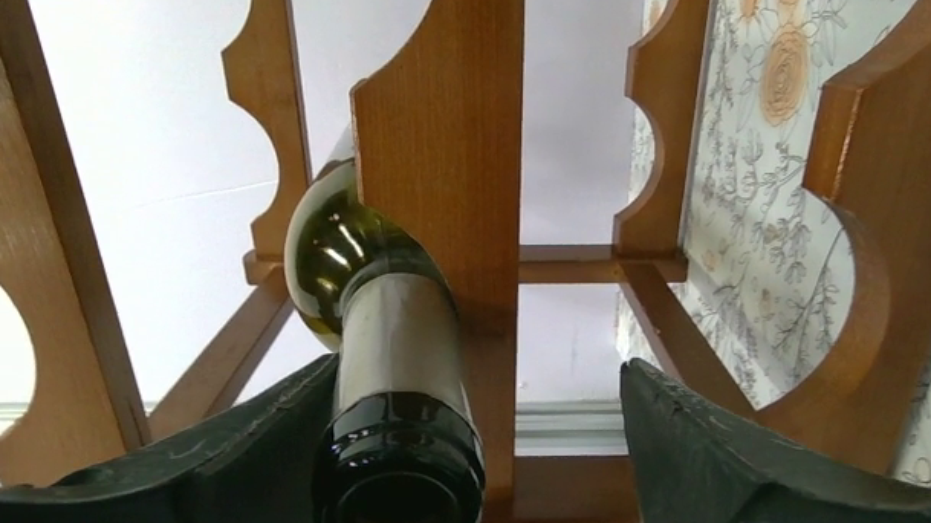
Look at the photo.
Input: What's the sideways correction so the jaws line up with the bottle, in millimeters? Just the number. Count right as positive.
Output: -12
Input: Does the scalloped rail at [260, 58] lie left or right of the jaws?
Output: left
Input: How far does the arm still need to advance before the fingertips are even with the scalloped rail at [260, 58], in millimeters? Just the number.
Output: 214
